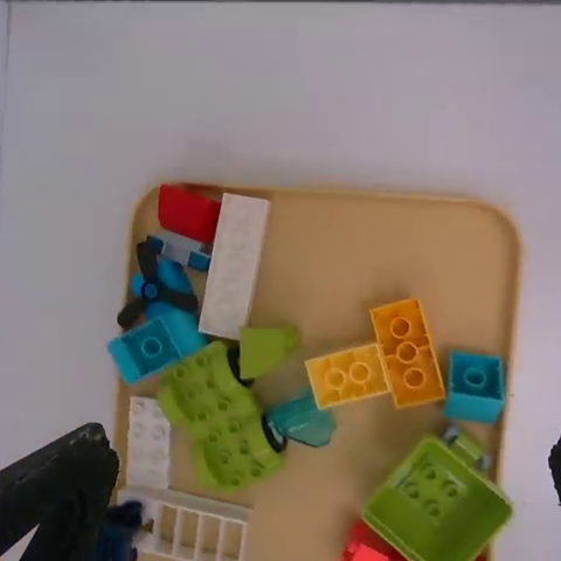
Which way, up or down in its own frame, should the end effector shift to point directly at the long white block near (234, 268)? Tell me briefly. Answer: It's down.
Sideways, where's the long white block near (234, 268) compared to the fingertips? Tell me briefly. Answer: Just about 6.4 cm to the left.
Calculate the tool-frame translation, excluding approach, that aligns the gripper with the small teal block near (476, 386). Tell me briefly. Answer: Shift 9.1 cm to the right and 10.7 cm down.
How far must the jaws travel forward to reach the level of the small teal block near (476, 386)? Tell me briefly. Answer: 15.4 cm from the fingertips.
